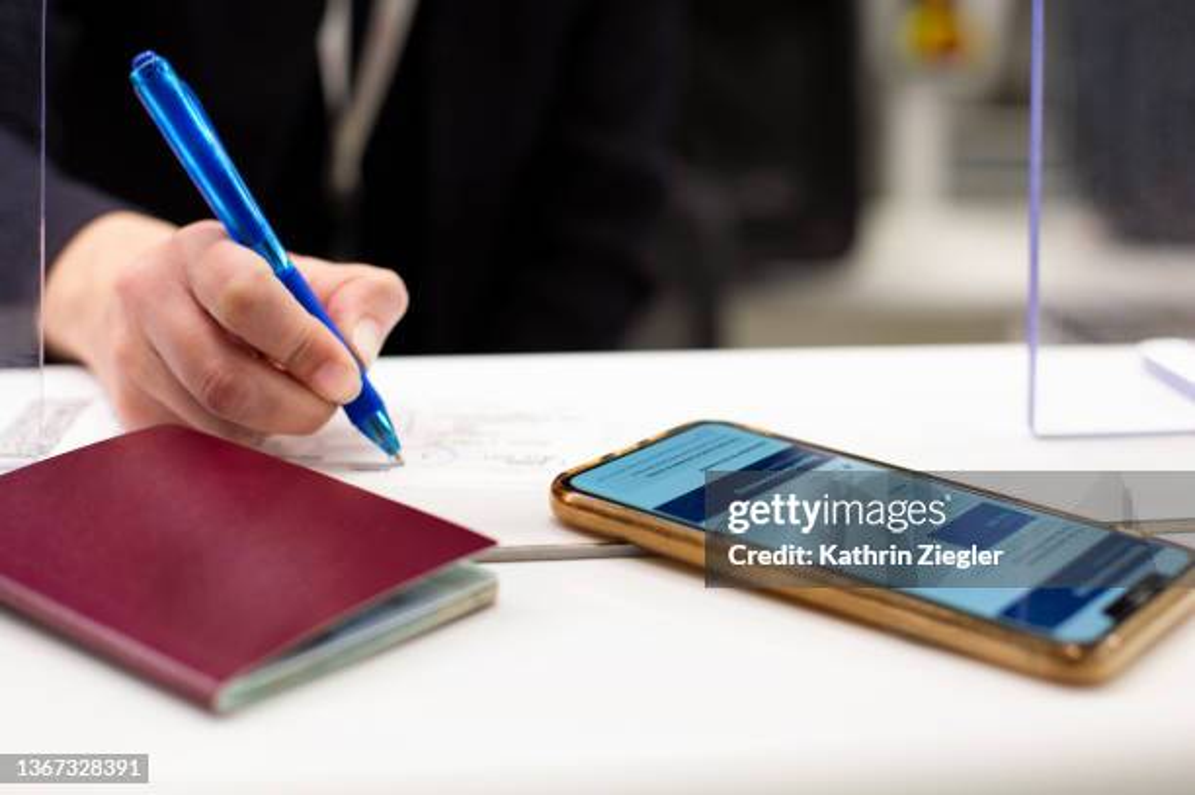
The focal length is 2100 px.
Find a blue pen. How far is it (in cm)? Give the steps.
Position in the image: (239, 209)
Edge pixels: (137, 57), (395, 456)
Apparent size = √((395 - 137)² + (456 - 57)²) = 475 px
Actual size ≈ 13.3 cm
Depth = focal length · actual size / apparent size = 2100 · 13.3 / 475 = 58.8 cm
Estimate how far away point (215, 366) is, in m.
0.596
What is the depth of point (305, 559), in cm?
49.4
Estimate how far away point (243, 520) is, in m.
0.516
